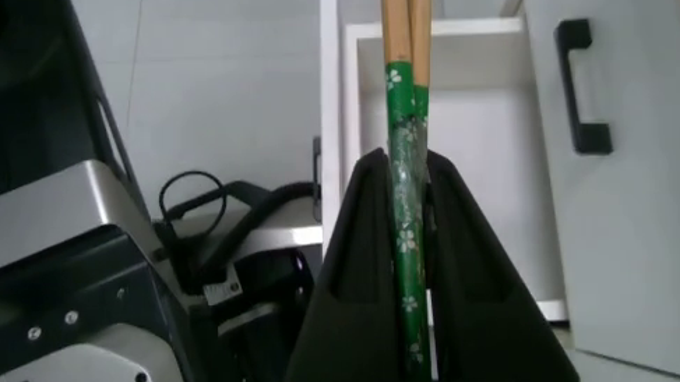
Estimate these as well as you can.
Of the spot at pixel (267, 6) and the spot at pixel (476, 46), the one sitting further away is the spot at pixel (267, 6).
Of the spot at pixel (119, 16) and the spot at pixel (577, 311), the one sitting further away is the spot at pixel (119, 16).
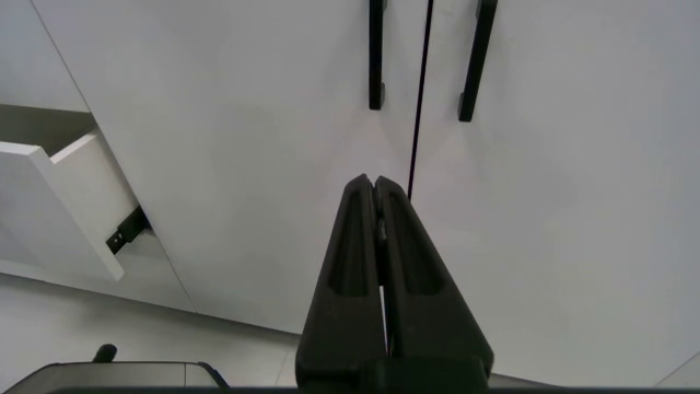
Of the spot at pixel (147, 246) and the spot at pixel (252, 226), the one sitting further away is the spot at pixel (147, 246).
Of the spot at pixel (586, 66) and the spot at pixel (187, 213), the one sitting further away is the spot at pixel (187, 213).
